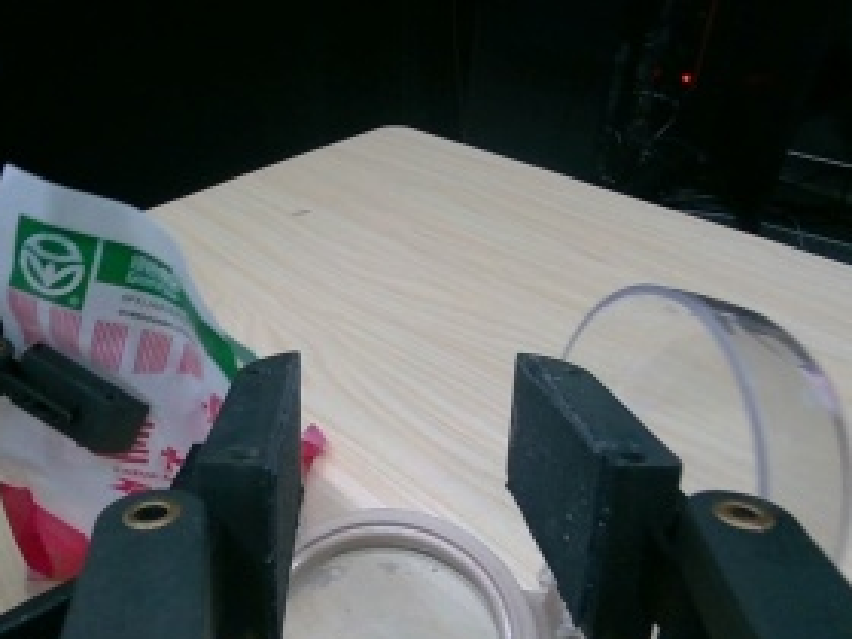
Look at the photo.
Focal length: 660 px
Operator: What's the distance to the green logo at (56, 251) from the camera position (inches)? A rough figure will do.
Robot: The depth is 7in.
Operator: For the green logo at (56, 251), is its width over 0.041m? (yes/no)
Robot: no
